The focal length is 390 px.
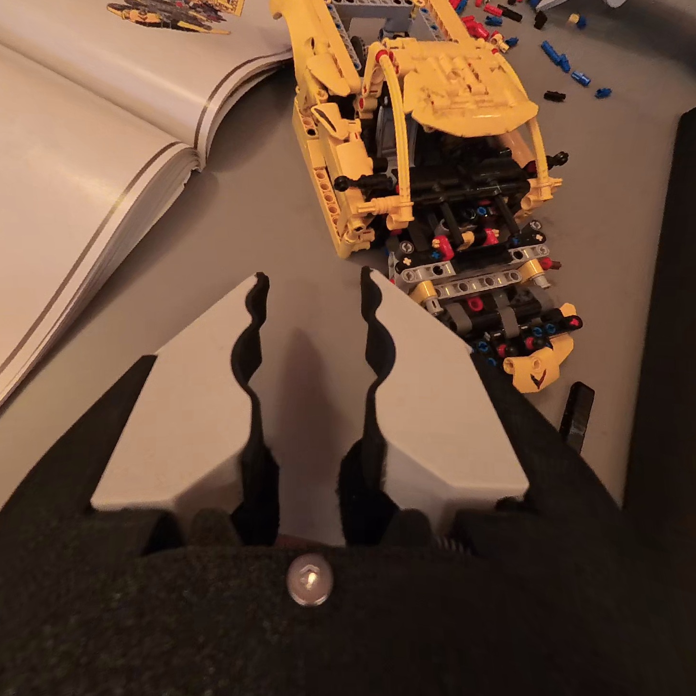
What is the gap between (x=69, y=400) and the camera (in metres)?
0.15

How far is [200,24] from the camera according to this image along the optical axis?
0.21m

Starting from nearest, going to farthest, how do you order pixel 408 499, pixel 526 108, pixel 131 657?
pixel 131 657 → pixel 408 499 → pixel 526 108

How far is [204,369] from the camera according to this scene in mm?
87

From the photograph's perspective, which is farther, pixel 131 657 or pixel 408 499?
pixel 408 499

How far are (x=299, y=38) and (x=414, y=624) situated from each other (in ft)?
0.82

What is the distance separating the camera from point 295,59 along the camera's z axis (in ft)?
0.65

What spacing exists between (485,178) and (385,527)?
6.73 inches

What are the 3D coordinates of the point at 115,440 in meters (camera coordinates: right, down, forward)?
(-0.044, 0.017, 0.071)

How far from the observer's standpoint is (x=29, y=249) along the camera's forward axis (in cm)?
15.1

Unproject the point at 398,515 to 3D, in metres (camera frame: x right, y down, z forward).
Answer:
(0.008, 0.026, 0.066)

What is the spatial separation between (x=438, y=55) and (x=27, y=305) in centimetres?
21.9

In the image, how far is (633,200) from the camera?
28.3 centimetres

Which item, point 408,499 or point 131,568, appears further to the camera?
point 408,499

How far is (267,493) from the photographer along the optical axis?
0.16 meters

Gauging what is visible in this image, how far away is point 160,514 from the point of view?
0.06m

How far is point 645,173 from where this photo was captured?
29.6 cm

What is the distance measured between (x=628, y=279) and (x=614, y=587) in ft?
0.83

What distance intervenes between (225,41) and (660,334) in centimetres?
30.1

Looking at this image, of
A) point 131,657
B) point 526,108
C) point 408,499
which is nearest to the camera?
point 131,657

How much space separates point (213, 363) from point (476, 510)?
0.06m

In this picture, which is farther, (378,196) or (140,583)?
(378,196)

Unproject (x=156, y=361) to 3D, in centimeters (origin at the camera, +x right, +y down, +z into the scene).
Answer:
(-4.6, 0.3, 8.8)
